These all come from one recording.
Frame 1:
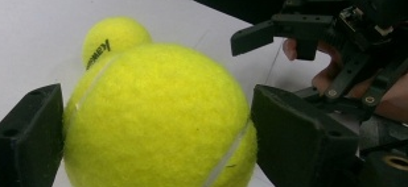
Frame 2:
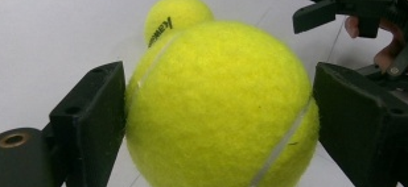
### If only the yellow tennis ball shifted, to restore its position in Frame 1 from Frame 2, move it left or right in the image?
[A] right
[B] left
[B] left

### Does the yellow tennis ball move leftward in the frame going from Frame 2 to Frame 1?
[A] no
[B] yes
[B] yes

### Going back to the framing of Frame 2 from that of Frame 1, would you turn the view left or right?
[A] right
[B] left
[B] left

